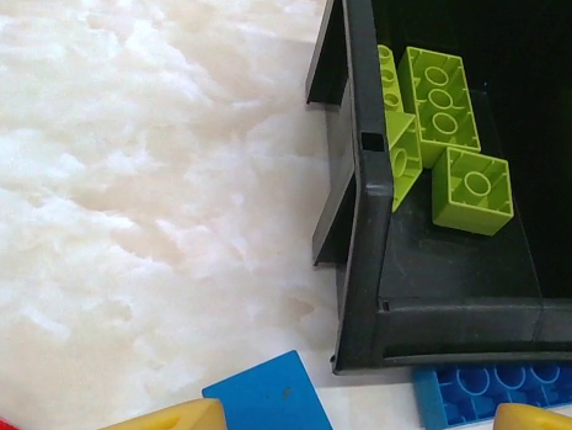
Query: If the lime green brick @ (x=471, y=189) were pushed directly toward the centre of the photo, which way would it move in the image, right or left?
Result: left
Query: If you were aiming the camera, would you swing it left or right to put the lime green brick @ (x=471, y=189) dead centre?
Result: right
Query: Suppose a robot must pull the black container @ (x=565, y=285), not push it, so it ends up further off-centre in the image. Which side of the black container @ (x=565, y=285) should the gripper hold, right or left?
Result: right
